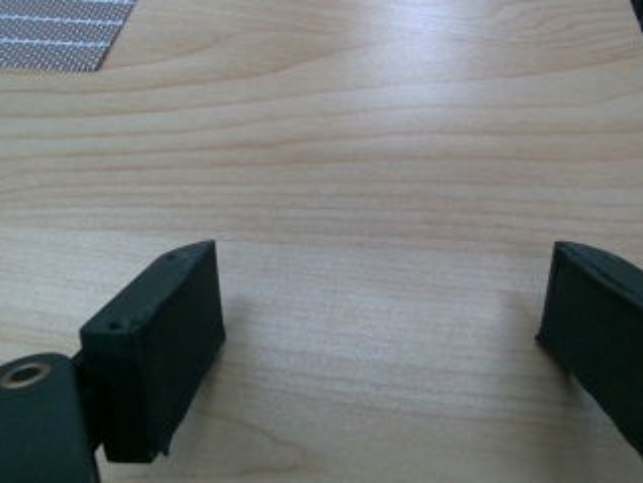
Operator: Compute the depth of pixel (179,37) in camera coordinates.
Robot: Approximately 16.0 cm
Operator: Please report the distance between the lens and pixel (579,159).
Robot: Approximately 12.6 cm
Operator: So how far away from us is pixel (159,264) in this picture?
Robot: Approximately 8.2 cm
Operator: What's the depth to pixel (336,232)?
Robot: Approximately 11.9 cm
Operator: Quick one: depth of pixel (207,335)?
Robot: Approximately 8.8 cm
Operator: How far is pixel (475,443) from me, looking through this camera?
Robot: Approximately 9.2 cm
